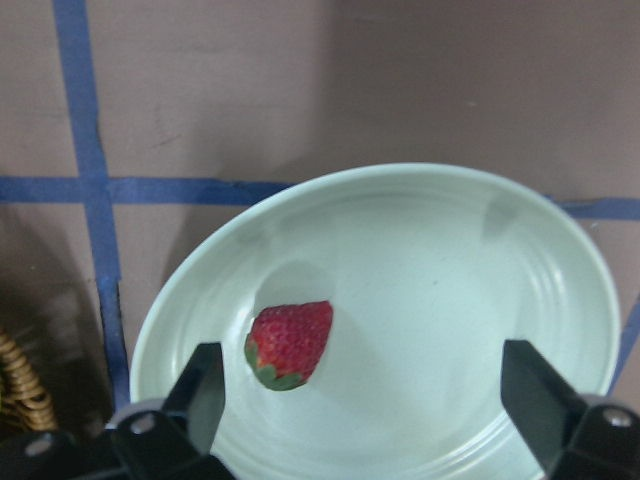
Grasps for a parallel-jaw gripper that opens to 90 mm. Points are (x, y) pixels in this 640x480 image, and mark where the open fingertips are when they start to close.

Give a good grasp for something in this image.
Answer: [[214, 335], [355, 326]]

